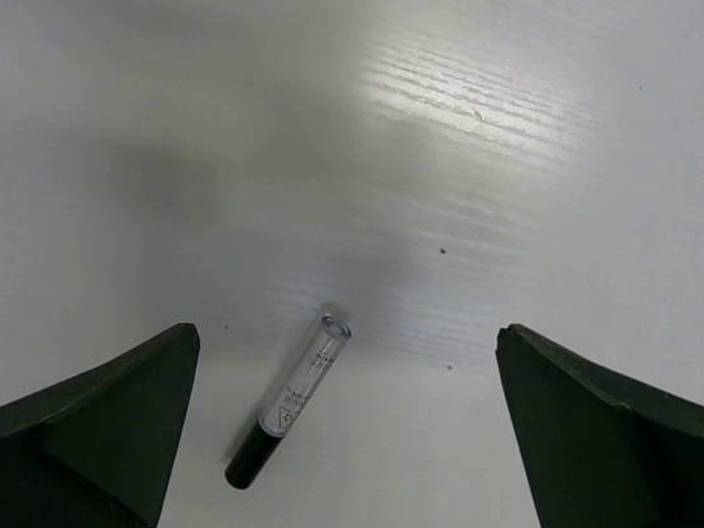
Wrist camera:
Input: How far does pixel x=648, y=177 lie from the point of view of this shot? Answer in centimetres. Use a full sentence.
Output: Pixel x=648, y=177 appears at a camera distance of 19 cm.
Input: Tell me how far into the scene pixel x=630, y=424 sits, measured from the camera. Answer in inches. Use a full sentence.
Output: Pixel x=630, y=424 is at a depth of 3 in.
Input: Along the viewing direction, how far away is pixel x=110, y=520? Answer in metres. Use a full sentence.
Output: Pixel x=110, y=520 is at a depth of 0.10 m.
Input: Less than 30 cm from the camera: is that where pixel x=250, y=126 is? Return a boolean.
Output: true
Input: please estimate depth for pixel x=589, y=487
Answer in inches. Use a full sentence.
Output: From the viewpoint of this photo, pixel x=589, y=487 is 4 in away.
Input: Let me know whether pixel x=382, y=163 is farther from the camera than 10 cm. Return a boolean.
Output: true
